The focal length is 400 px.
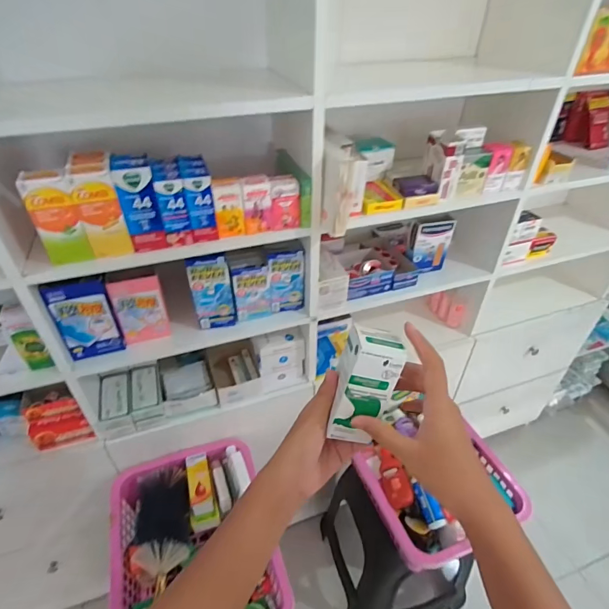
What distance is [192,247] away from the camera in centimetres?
69.6

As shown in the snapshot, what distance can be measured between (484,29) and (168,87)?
68.8cm

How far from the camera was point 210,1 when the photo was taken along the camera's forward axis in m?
0.662

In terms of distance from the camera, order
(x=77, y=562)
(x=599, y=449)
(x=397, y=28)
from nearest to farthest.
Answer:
1. (x=397, y=28)
2. (x=77, y=562)
3. (x=599, y=449)

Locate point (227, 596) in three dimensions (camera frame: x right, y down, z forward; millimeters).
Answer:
(-71, 270, 368)

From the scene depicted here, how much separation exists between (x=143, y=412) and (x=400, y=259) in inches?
28.11

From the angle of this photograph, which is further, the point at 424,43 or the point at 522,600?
the point at 424,43

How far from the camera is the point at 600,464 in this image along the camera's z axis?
159.5 centimetres

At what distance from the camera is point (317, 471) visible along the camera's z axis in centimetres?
39.8

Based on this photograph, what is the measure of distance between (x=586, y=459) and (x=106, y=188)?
76.74 inches

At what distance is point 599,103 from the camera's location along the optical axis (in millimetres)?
1066

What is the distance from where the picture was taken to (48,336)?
0.691 metres

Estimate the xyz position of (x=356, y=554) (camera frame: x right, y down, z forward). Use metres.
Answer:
(0.150, 0.726, 1.160)

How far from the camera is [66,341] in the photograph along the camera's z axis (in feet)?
2.391

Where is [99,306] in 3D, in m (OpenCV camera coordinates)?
(-0.372, 0.003, 0.723)

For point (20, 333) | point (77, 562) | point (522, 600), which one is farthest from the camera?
point (77, 562)

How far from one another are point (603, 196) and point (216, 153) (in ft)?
3.783

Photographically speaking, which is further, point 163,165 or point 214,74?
point 214,74

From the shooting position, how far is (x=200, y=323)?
812 millimetres

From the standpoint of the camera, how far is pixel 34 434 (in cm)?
82.7

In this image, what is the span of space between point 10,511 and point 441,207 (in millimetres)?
1272

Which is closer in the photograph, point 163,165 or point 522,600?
point 522,600

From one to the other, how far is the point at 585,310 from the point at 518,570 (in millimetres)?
1177
